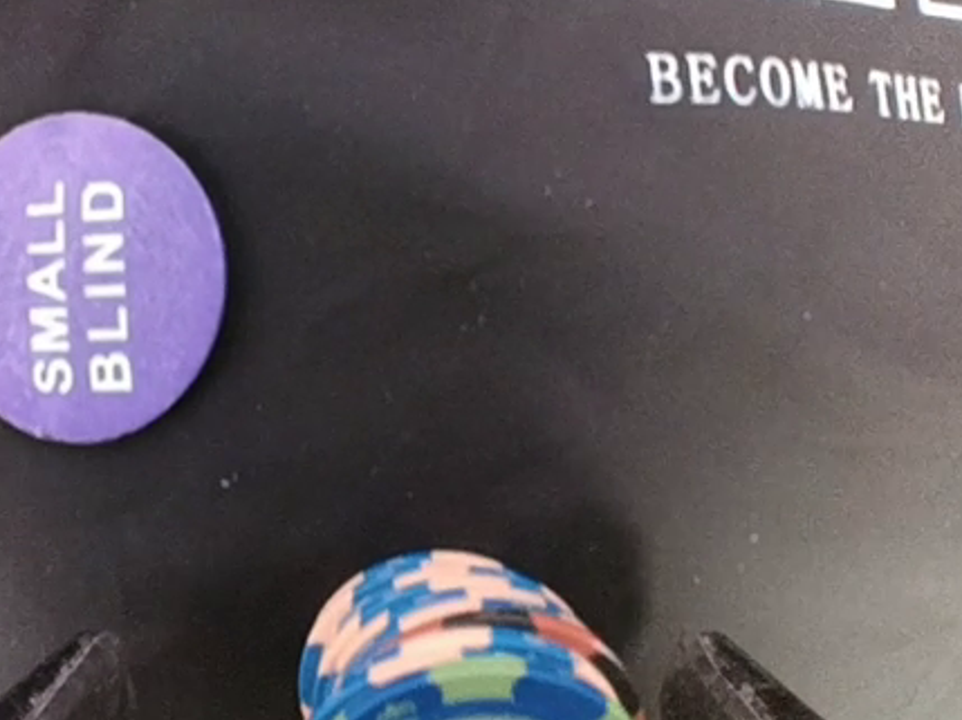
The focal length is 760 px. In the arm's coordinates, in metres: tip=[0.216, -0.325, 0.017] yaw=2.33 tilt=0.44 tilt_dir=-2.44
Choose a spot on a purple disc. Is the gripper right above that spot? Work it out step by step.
Purple disc: at (77, 263)
Spot straight below the gripper: (399, 680)
Offset right in the picture ~ -0.045 m
Offset up in the picture ~ 0.057 m
Picture right, in the arm's axes = (cos(yaw), sin(yaw)) = (cos(2.33), sin(2.33)) = (-0.688, 0.725)
Picture up, in the arm's axes = (-sin(yaw), cos(yaw)) = (-0.725, -0.688)
Move = offset right * picture right + offset up * picture up = -0.045 * (-0.688, 0.725) + 0.057 * (-0.725, -0.688) = (-0.010, -0.072) m
New position = tip + move = (0.216, -0.325) + (-0.010, -0.072) = (0.206, -0.397) m
Distance to move = sqrt((-0.010)**2 + (-0.072)**2) = 0.073 m
Lined up (within 0.02 m)? 0.073 >= 0.02, so no
